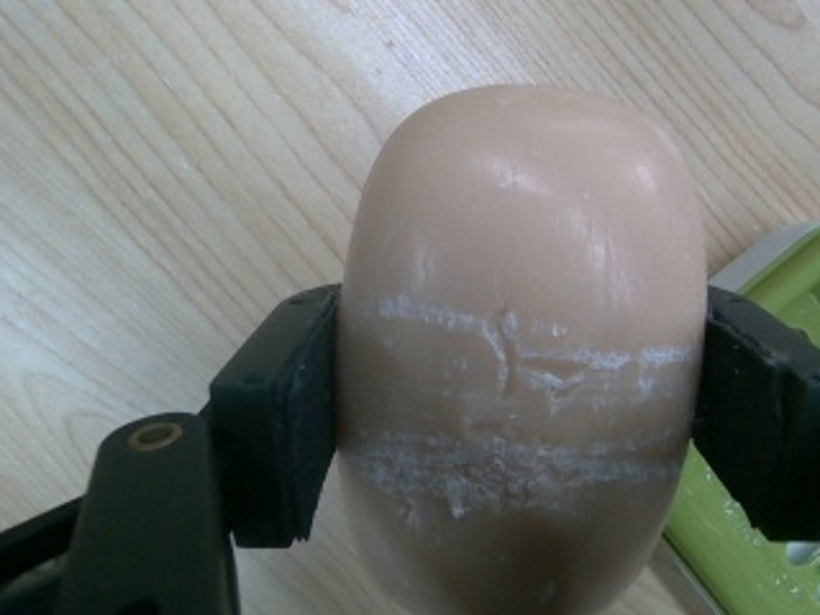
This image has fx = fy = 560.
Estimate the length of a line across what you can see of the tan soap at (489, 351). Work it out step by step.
Physical size ~ 5.5 cm
Opposite edges: (339, 351), (700, 351)
Apparent size = 700 - 339 = 361 px
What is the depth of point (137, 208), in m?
0.15
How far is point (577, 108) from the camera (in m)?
0.08
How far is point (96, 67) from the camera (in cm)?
14.3
